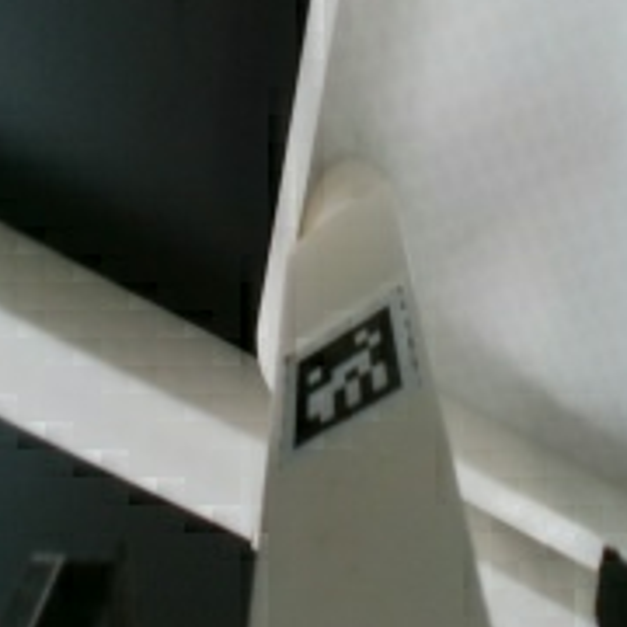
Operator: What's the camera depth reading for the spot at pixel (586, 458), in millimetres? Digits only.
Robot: 192
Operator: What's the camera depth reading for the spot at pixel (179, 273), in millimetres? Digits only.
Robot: 184
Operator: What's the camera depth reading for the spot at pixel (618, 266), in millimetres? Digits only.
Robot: 177
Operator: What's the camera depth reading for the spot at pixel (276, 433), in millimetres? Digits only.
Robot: 100
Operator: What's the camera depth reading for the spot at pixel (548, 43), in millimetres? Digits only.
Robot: 162
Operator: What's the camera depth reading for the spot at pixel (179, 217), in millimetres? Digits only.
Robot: 180
